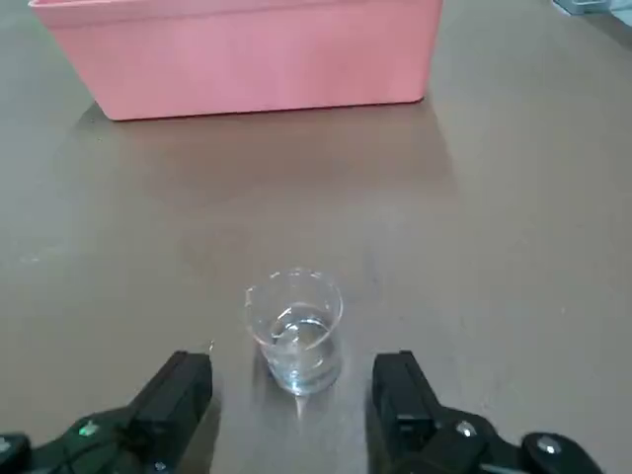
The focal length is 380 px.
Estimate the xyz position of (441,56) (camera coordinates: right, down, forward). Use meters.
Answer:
(0.130, -0.195, 0.401)

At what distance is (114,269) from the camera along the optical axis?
236 mm

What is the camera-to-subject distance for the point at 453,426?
0.091 meters

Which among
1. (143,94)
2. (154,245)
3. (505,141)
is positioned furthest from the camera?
(143,94)

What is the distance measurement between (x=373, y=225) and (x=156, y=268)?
5.40 inches

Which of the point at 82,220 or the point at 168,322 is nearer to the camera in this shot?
the point at 168,322

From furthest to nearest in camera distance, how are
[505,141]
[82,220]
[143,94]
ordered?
[143,94] > [505,141] > [82,220]

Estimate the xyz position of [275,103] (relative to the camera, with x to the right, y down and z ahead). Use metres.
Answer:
(-0.039, -0.123, 0.341)

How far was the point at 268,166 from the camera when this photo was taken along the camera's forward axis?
0.295 meters

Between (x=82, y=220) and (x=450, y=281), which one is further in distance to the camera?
(x=82, y=220)

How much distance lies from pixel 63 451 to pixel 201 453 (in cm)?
8.6

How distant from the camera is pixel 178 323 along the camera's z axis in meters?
0.205

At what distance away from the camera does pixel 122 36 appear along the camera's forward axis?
0.298 metres

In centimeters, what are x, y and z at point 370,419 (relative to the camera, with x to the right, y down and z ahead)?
(2.2, 7.7, 16.4)

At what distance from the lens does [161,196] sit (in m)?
0.282

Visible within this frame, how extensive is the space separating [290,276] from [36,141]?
0.998ft

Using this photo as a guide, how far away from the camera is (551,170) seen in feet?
0.865

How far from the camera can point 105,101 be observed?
0.345 metres

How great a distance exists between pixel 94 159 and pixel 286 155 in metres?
0.168

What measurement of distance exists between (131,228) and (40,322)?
7.7 centimetres

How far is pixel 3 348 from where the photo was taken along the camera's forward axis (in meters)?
0.204

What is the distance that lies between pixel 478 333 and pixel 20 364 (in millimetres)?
234

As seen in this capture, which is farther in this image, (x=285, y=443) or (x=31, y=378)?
(x=31, y=378)
